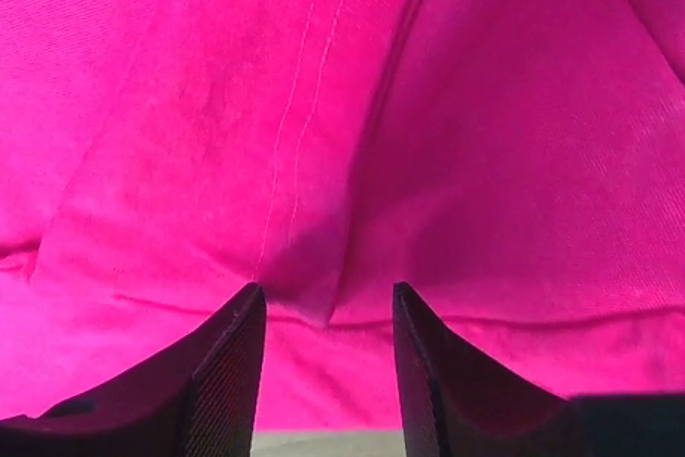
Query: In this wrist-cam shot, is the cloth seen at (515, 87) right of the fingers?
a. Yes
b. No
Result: a
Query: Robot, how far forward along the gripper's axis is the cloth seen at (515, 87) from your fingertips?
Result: 16 mm
